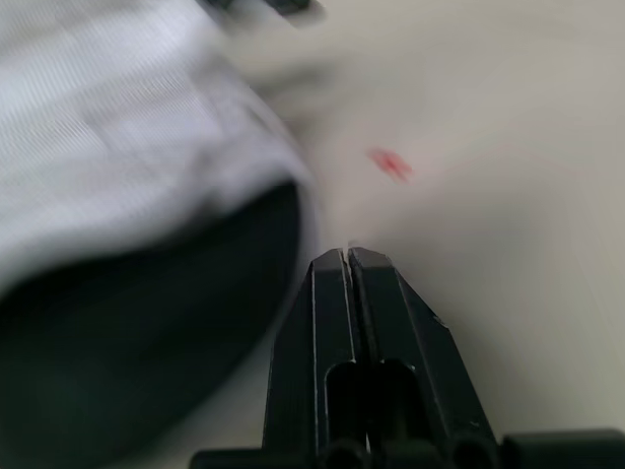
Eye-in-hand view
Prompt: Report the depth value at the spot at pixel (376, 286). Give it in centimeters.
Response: 7.3 cm

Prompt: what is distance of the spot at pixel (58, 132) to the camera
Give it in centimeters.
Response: 9.9 cm

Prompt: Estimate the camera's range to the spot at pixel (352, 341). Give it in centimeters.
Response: 6.4 cm

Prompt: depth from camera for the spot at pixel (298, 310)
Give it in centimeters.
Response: 7.2 cm

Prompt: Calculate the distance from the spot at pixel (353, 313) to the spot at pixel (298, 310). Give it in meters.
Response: 0.010 m

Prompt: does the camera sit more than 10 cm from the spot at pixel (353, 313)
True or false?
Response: false

